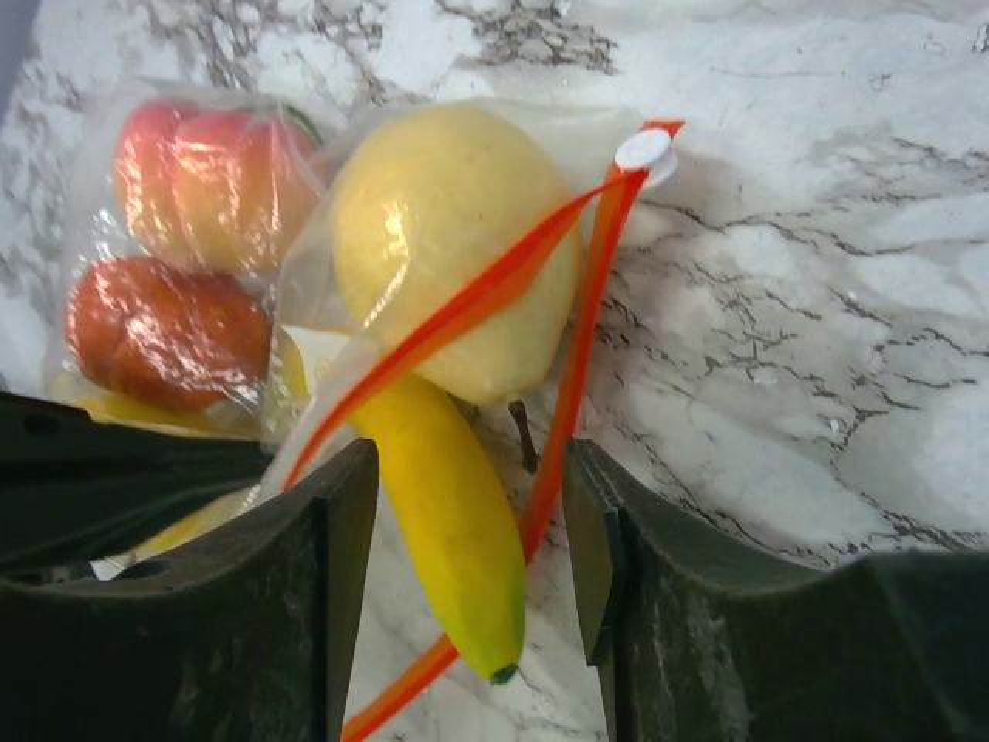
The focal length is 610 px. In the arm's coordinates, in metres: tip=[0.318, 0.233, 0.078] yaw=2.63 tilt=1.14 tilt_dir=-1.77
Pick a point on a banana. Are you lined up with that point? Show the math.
Banana: pixel (441, 479)
Going straight down, the gripper lands at: (581, 454)
Gap right in the image ≈ -0.027 m
Gap up in the image ≈ -0.007 m
Image right, in the arm's axes = (cos(yaw), sin(yaw)) = (cos(2.63), sin(2.63)) = (-0.872, 0.490)
Image up, in the arm's axes = (-sin(yaw), cos(yaw)) = (-0.490, -0.872)
Move = gap right × image right + gap up × image up = -0.027 × (-0.872, 0.490) + (-0.007) × (-0.490, -0.872) = (0.027, -0.007) m
Goal = tip + move = (0.318, 0.233) + (0.027, -0.007) = (0.345, 0.226) m
Distance to move = √(0.027² + (-0.007)²) = 0.028 m
Lined up (within 0.02 m)? 0.028 ≥ 0.02, so no
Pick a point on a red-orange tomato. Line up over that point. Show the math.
Red-orange tomato: pixel (170, 339)
Going straight down, the gripper lands at: (581, 454)
Gap right in the image ≈ -0.147 m
Gap up in the image ≈ 0.048 m
Image right, in the arm's axes = (cos(yaw), sin(yaw)) = (cos(2.63), sin(2.63)) = (-0.872, 0.490)
Image up, in the arm's axes = (-sin(yaw), cos(yaw)) = (-0.490, -0.872)
Move = gap right × image right + gap up × image up = -0.147 × (-0.872, 0.490) + 0.048 × (-0.490, -0.872) = (0.105, -0.114) m
Goal = tip + move = (0.318, 0.233) + (0.105, -0.114) = (0.423, 0.119) m
Distance to move = √(0.105² + (-0.114)²) = 0.155 m
Lined up to begin with (within 0.02 m)? 0.155 ≥ 0.02, so no
